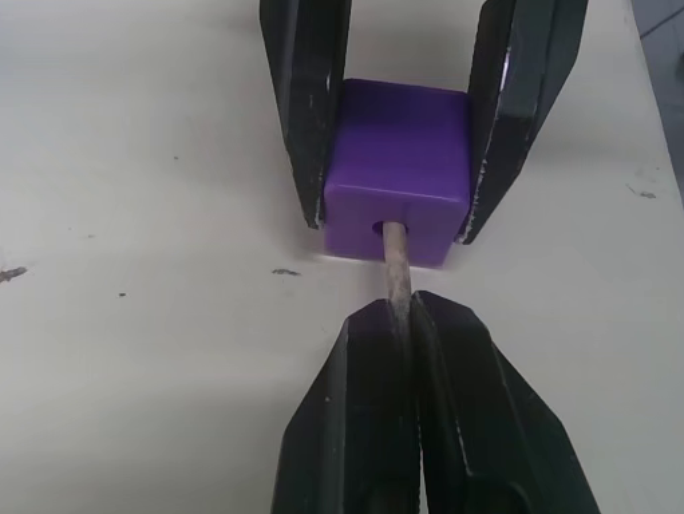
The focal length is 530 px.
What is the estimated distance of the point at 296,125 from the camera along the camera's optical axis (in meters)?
0.096

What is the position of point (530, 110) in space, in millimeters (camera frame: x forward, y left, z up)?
(93, -34, 26)

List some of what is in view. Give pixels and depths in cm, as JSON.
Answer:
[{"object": "purple block", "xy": [399, 166], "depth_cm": 10.0}]

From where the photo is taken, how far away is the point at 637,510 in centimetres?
10.1

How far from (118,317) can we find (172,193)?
0.032 metres

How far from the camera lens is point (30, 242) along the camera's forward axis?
11.9 centimetres

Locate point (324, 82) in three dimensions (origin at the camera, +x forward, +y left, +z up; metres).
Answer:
(0.093, 0.003, 0.031)

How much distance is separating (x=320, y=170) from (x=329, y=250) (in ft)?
0.081

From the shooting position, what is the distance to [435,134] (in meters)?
0.103

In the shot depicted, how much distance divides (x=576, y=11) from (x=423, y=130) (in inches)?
1.32

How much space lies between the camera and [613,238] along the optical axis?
0.128m

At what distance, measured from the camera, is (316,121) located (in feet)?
0.312

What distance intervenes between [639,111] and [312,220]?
10.5cm

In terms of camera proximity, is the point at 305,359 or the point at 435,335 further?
the point at 305,359

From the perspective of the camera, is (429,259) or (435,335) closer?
(435,335)

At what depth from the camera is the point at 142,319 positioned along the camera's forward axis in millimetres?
112

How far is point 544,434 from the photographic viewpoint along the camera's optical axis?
2.48 inches
